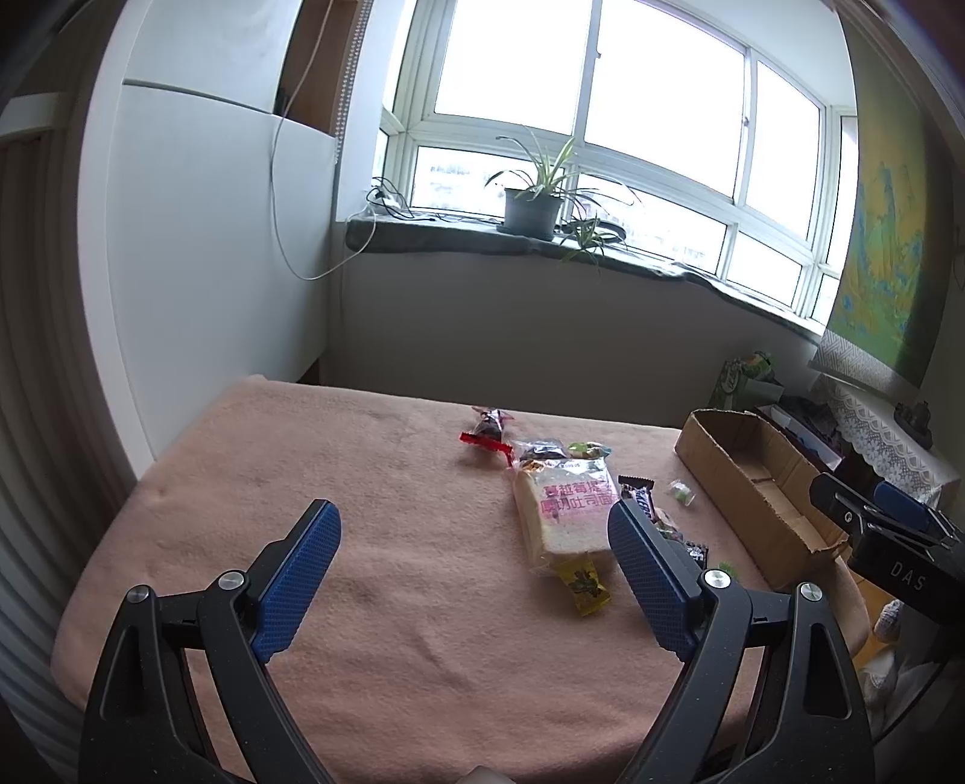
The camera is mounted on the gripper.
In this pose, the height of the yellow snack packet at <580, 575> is 27 mm.
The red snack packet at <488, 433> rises 33 mm from the table.
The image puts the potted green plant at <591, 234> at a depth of 676 mm.
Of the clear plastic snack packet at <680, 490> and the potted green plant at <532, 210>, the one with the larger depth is the potted green plant.
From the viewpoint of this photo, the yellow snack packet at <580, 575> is 248 mm away.
